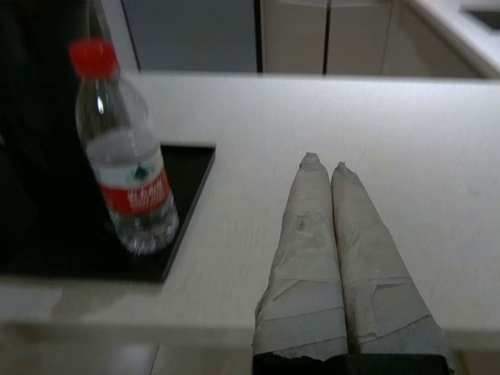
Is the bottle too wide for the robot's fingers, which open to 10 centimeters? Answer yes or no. no
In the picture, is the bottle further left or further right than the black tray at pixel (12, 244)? right
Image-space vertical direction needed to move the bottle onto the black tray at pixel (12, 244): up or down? down
